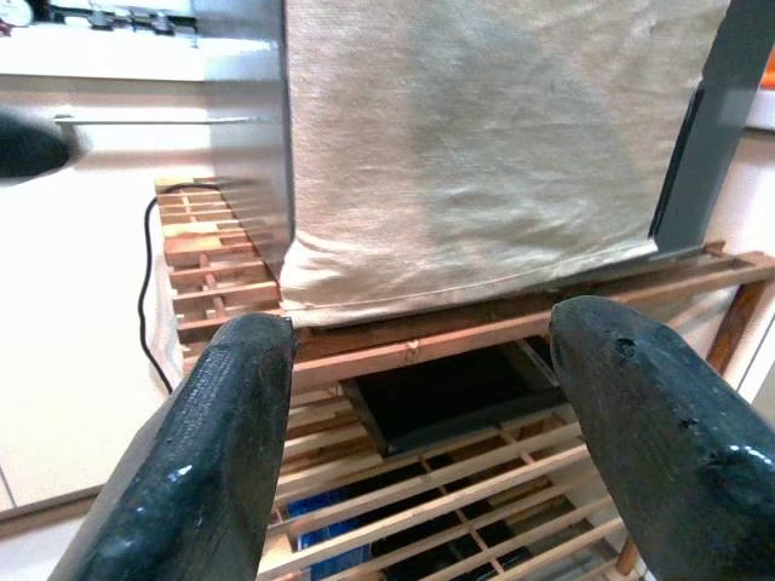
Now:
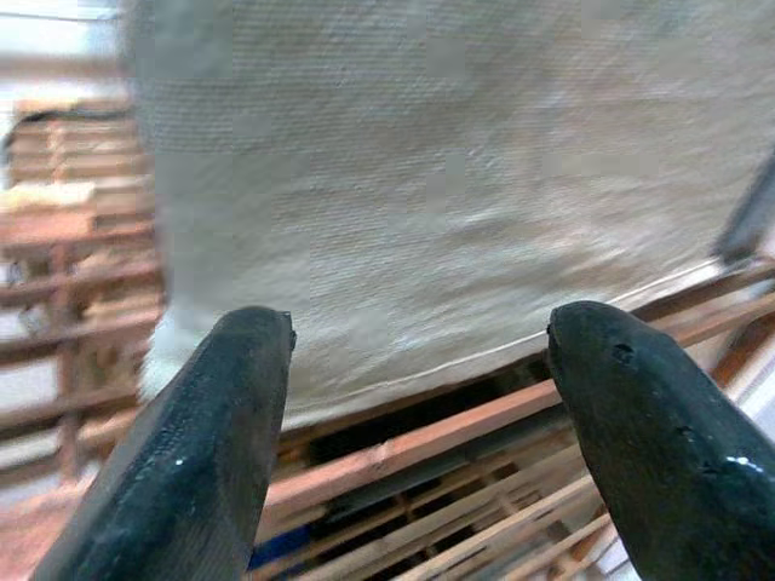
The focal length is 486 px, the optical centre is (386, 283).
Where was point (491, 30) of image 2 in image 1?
[452, 92]
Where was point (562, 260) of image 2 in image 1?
[520, 223]
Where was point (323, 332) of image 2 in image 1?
[377, 252]
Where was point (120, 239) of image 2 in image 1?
[239, 249]
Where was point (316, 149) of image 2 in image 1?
[372, 149]
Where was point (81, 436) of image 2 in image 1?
hidden
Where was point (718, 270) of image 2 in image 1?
[655, 249]
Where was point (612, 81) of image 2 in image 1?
[527, 114]
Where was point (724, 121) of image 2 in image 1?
[616, 138]
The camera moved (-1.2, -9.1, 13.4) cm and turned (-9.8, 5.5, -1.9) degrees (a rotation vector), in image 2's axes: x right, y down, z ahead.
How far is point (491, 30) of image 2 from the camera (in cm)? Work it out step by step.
Same point in image 1: (452, 92)
Lens distortion: small
With the camera's turn undone = (452, 92) rotated by (9.8, -5.5, 1.9) degrees = (417, -8)
Shift in x = 417 - 491 = -74 px
Pixels from centre = 417 - 386 = 31 px
Depth = (focal length * move right - pixels from centre * move ahead) / shift = (486 * (-1.2) - 31 * 13.4) / (-74) = (-583.2 - 415.4) / (-74) = -998.6 / (-74) = 13.5 cm
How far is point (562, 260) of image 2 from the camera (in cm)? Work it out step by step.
Same point in image 1: (520, 223)
Lens distortion: small
With the camera's turn undone = (520, 223) rotated by (9.8, -5.5, 1.9) degrees = (478, 142)
Shift in y = 142 - 260 = -118 px
Pixels from centre = 142 - 283 = -141 px
Depth = (focal length * move down - pixels from centre * move ahead) / shift = (486 * (-9.1) - (-141) * 13.4) / (-118) = (-4422.6 - (-1889.4)) / (-118) = -2533.2 / (-118) = 21.5 cm
